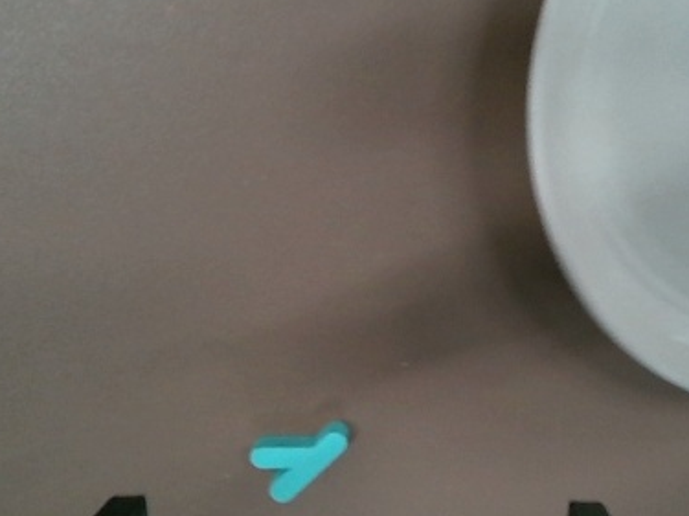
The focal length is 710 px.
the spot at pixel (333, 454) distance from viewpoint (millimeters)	241
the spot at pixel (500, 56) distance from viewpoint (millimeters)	202
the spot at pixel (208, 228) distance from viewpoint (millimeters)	223
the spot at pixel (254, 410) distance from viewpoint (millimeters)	244
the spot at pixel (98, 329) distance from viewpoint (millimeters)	236
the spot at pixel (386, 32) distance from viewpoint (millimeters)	201
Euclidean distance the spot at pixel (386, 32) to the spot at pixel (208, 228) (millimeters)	80
